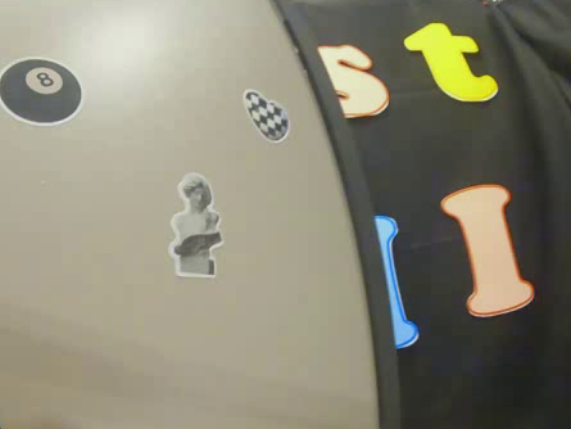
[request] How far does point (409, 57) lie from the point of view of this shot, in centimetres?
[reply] 95.9 centimetres
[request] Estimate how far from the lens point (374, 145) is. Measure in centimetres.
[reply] 88.9 centimetres
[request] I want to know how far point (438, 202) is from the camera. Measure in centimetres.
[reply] 86.2 centimetres
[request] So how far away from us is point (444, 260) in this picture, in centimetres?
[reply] 83.4 centimetres
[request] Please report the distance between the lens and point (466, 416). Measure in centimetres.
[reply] 76.1 centimetres
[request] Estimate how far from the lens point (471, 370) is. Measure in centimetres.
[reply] 78.1 centimetres
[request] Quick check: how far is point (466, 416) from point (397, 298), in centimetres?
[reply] 35.3 centimetres
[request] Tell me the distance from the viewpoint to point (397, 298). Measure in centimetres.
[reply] 81.4 centimetres
